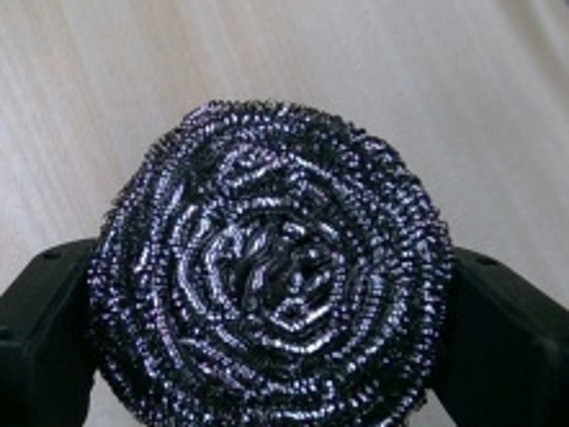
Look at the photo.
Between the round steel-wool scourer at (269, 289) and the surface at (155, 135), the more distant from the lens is the surface at (155, 135).
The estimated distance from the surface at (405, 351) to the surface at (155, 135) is 10 centimetres.
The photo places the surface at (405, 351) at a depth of 8 centimetres.
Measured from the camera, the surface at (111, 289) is 8 centimetres away.
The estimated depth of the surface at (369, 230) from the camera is 8 centimetres.
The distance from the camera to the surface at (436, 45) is 16 centimetres.
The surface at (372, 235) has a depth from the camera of 8 centimetres.
